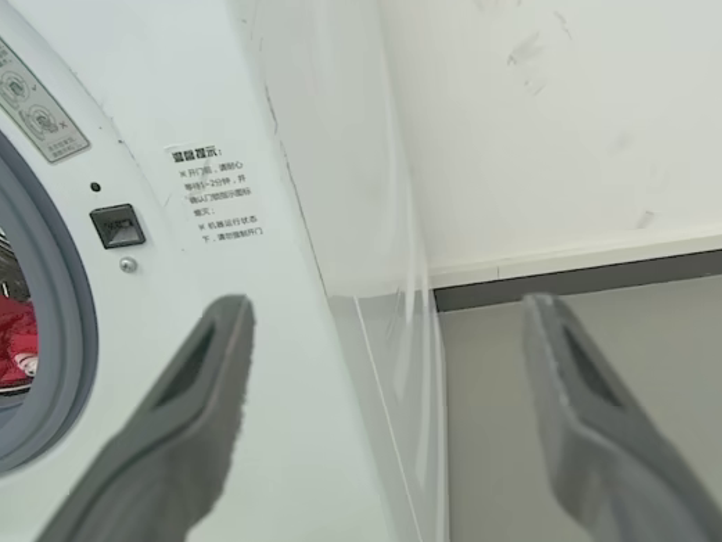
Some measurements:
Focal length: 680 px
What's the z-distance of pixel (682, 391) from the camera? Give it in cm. 80.5cm
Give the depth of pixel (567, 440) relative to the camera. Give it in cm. 8.6cm
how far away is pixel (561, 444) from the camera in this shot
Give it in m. 0.087m
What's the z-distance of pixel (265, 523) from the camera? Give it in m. 0.435m
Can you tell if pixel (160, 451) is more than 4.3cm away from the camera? yes
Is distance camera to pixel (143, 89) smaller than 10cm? no
